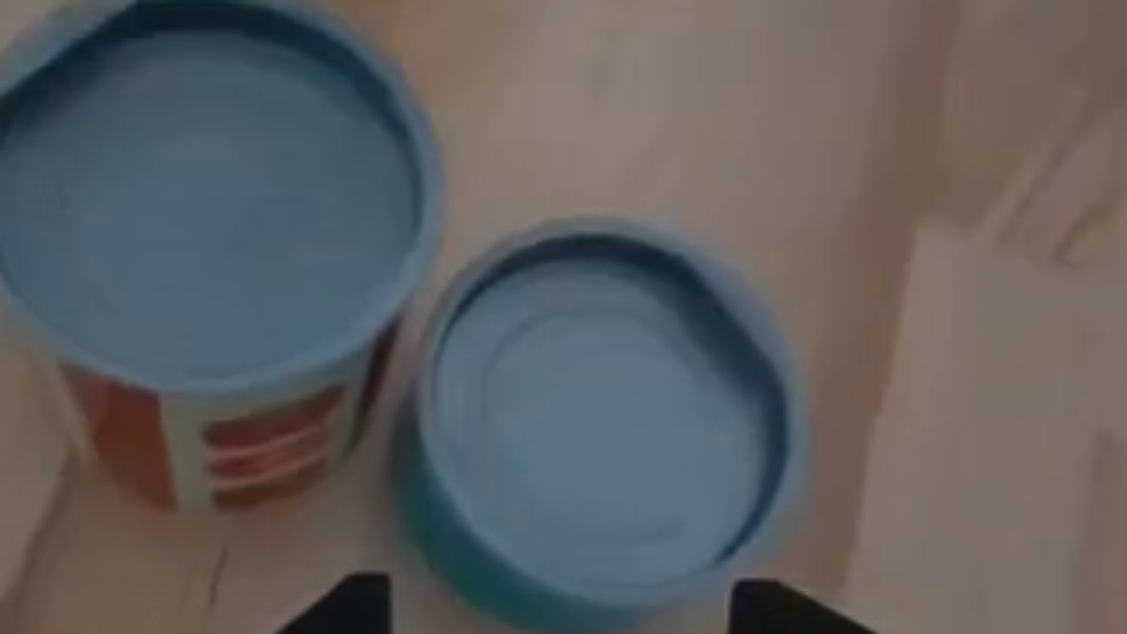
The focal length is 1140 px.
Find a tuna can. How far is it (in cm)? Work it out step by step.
Position in the image: (600, 439)
Endpoints: (549, 632), (664, 235)
Size in the image = √((664 - 549)² + (632 - 235)²) = 413 px
Physical size ≈ 7.0 cm
Depth = focal length · physical size / size in the image = 1140 · 7.0 / 413 = 19.3 cm
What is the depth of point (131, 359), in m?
0.149
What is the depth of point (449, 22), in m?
0.240
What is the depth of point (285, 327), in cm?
15.6
